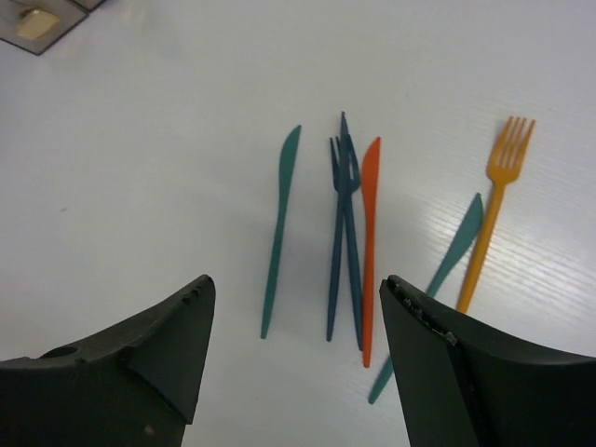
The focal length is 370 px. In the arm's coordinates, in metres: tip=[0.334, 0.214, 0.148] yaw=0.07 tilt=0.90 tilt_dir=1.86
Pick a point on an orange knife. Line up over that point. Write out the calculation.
Orange knife: pixel (370, 242)
Spot straight below the gripper: (350, 259)
Offset right in the picture ≈ 0.016 m
Offset up in the picture ≈ 0.013 m
Picture right, in the arm's axes = (cos(yaw), sin(yaw)) = (cos(0.07), sin(0.07)) = (0.998, 0.070)
Picture up, in the arm's axes = (-sin(yaw), cos(yaw)) = (-0.070, 0.998)
Move = offset right × picture right + offset up × picture up = 0.016 × (0.998, 0.070) + 0.013 × (-0.070, 0.998) = (0.015, 0.014) m
New position = tip + move = (0.334, 0.214) + (0.015, 0.014) = (0.349, 0.228) m
Distance to move = √(0.015² + 0.014²) = 0.021 m
Lined up to begin with (within 0.02 m)? 0.021 ≥ 0.02, so no
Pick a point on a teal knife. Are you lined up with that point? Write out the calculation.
Teal knife: pixel (279, 233)
Spot straight below the gripper: (350, 259)
Offset right in the picture ≈ -0.062 m
Offset up in the picture ≈ 0.022 m
Picture right, in the arm's axes = (cos(yaw), sin(yaw)) = (cos(0.07), sin(0.07)) = (0.998, 0.070)
Picture up, in the arm's axes = (-sin(yaw), cos(yaw)) = (-0.070, 0.998)
Move = offset right × picture right + offset up × picture up = -0.062 × (0.998, 0.070) + 0.022 × (-0.070, 0.998) = (-0.063, 0.018) m
New position = tip + move = (0.334, 0.214) + (-0.063, 0.018) = (0.271, 0.232) m
Distance to move = √((-0.063)² + 0.018²) = 0.066 m
Lined up (within 0.02 m)? 0.066 ≥ 0.02, so no
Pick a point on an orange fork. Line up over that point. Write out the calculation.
Orange fork: pixel (498, 200)
Spot straight below the gripper: (350, 259)
Offset right in the picture ≈ 0.112 m
Offset up in the picture ≈ 0.044 m
Picture right, in the arm's axes = (cos(yaw), sin(yaw)) = (cos(0.07), sin(0.07)) = (0.998, 0.070)
Picture up, in the arm's axes = (-sin(yaw), cos(yaw)) = (-0.070, 0.998)
Move = offset right × picture right + offset up × picture up = 0.112 × (0.998, 0.070) + 0.044 × (-0.070, 0.998) = (0.109, 0.052) m
New position = tip + move = (0.334, 0.214) + (0.109, 0.052) = (0.443, 0.266) m
Distance to move = √(0.109² + 0.052²) = 0.121 m
Lined up to begin with (within 0.02 m)? 0.121 ≥ 0.02, so no
